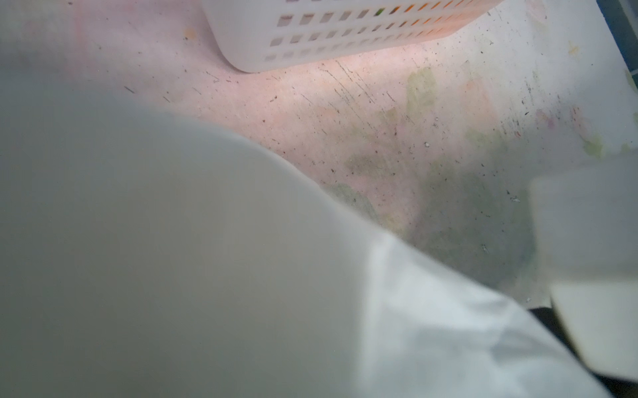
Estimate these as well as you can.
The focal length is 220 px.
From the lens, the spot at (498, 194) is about 8 in away.
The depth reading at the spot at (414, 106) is 7 in.
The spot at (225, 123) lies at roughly 5 in from the camera.
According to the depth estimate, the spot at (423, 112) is 7 in from the camera.
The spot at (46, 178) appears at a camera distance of 4 in.
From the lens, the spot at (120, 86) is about 5 in away.
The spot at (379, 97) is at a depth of 7 in.
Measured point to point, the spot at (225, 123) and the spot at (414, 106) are 6 in apart.
